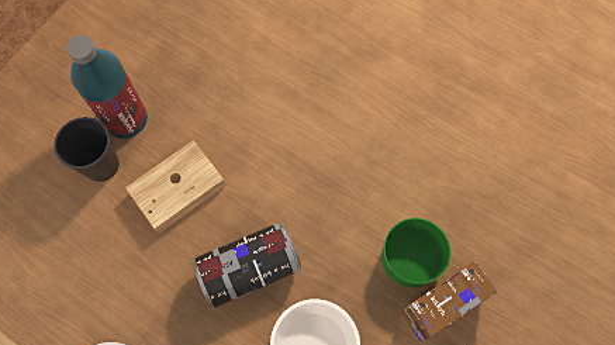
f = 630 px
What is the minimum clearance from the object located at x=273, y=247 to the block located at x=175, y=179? 6.6 centimeters.
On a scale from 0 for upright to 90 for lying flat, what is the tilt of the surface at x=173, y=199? 90°.
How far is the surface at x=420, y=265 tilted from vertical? 90°.
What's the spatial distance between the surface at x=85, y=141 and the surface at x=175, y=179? 13.0 centimeters.
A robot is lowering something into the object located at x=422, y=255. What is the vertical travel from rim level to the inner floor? 4.4 centimeters.
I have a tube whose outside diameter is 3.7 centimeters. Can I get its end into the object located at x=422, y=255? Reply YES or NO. YES.
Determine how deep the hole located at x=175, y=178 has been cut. 1.4 centimeters.
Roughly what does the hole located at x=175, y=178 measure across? 1.5 centimeters.
